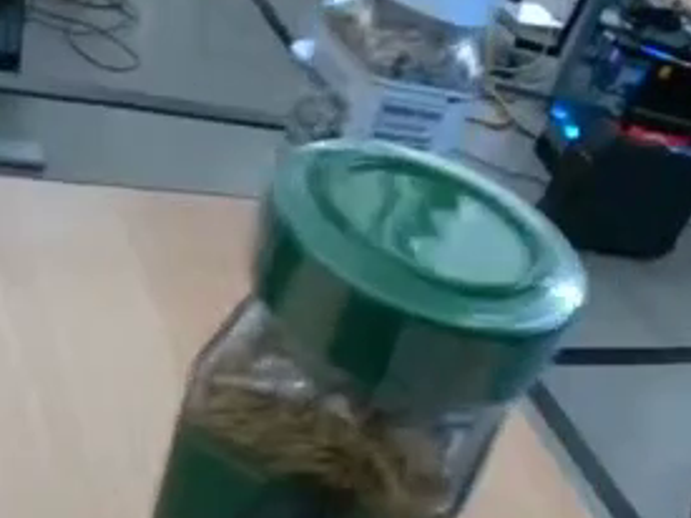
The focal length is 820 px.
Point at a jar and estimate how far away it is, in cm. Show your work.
Pixel: (398, 66)
Opposite edges: (318, 26), (482, 65)
Size in pixels = sqrt((482 - 318)**2 + (65 - 26)**2) = 169 px
Actual size ~ 5.4 cm
Distance = focal length * actual size / size in pixels = 820 * 5.4 / 169 = 26.2 cm
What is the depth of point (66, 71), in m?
2.262
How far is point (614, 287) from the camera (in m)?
2.509
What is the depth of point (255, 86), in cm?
264.8
